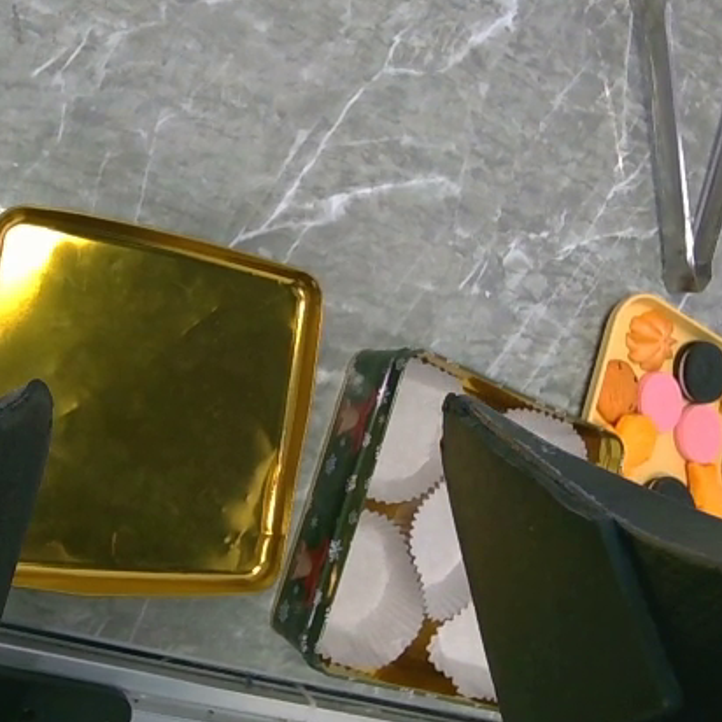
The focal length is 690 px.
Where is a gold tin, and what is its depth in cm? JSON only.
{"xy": [170, 344], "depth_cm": 35.9}
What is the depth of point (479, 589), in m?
0.12
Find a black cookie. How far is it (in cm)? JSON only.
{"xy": [700, 361], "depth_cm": 50.5}
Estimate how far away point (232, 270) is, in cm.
37.4
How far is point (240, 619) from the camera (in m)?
0.37
